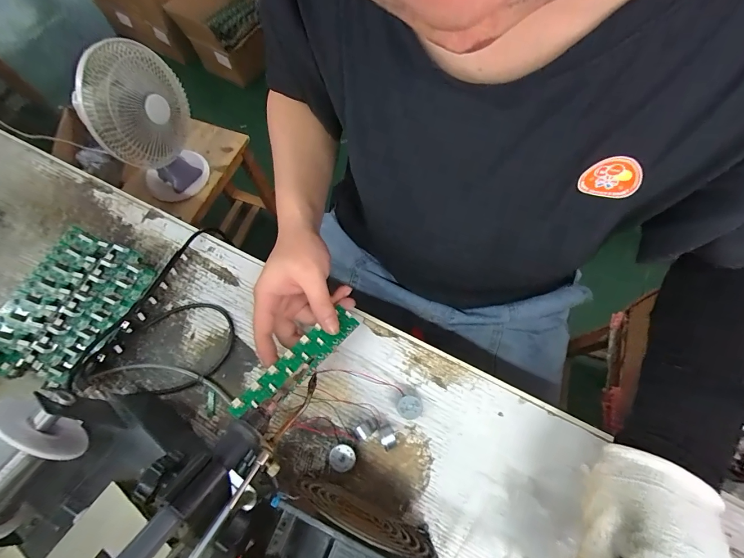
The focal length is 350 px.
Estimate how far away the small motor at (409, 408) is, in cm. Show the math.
Endpoints: (396, 407), (423, 407)
Physical size ~ 2.6 cm
Size in pixels = 423 - 396 = 27 px
Distance from the camera = focal length * physical size / size in pixels = 350 * 2.6 / 27 = 33.7 cm
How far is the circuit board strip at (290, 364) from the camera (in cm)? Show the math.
Endpoints: (236, 418), (349, 313)
Physical size ~ 14.5 cm
Size in pixels = sqrt((349 - 236)**2 + (418 - 313)**2) = 154 px
Distance from the camera = focal length * physical size / size in pixels = 350 * 14.5 / 154 = 33.0 cm
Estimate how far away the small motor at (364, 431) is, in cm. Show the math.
Endpoints: (356, 438), (376, 419)
Physical size ~ 2.6 cm
Size in pixels = sqrt((376 - 356)**2 + (438 - 419)**2) = 28 px
Distance from the camera = focal length * physical size / size in pixels = 350 * 2.6 / 28 = 32.5 cm
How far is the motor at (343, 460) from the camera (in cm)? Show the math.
Endpoints: (342, 443), (342, 473)
Physical size ~ 2.8 cm
Size in pixels = 473 - 443 = 30 px
Distance from the camera = focal length * physical size / size in pixels = 350 * 2.8 / 30 = 32.7 cm
